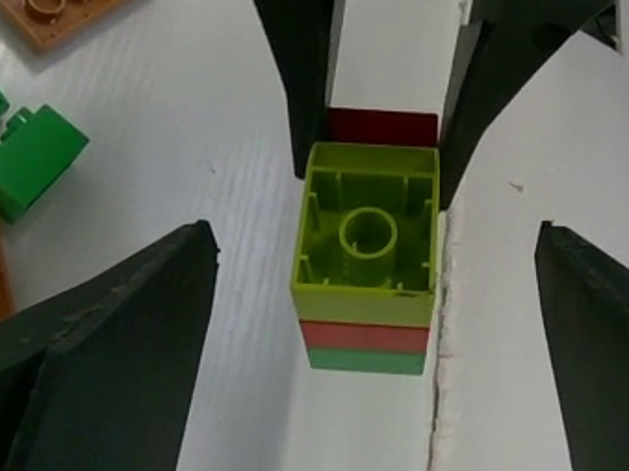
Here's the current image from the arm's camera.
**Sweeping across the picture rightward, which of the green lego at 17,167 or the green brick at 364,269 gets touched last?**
The green brick

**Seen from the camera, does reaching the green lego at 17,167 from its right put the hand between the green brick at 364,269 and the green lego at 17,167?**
Yes

